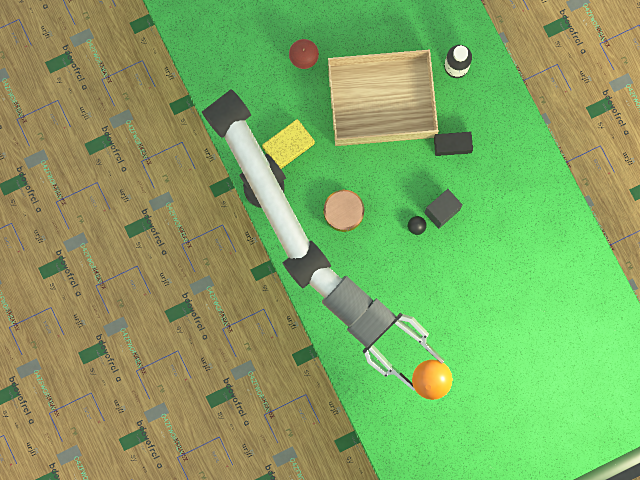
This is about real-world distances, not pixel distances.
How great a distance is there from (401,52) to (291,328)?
90.2cm

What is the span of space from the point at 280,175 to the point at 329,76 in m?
0.275

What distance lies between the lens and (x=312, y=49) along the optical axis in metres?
3.665

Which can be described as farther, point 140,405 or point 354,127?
point 140,405

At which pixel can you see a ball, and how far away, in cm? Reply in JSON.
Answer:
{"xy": [417, 225], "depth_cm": 362.0}

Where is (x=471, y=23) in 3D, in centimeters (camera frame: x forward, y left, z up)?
(373.4, -32.5, 46.4)

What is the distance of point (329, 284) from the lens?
3377mm

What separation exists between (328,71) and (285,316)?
80.5 centimetres

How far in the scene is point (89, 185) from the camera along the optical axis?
433.4cm

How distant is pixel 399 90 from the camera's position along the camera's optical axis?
3.705 metres

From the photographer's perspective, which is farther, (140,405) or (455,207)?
(140,405)

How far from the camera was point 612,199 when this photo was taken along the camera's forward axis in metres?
4.339

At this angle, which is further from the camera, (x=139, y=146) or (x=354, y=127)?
(x=139, y=146)

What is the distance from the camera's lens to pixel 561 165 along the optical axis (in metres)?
3.684

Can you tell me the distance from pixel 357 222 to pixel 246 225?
29.24 inches

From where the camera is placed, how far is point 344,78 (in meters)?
3.708

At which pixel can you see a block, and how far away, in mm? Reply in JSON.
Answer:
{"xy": [443, 208], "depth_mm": 3597}

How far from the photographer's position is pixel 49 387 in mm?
4251

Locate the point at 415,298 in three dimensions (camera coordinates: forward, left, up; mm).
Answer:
(3634, -199, -122)
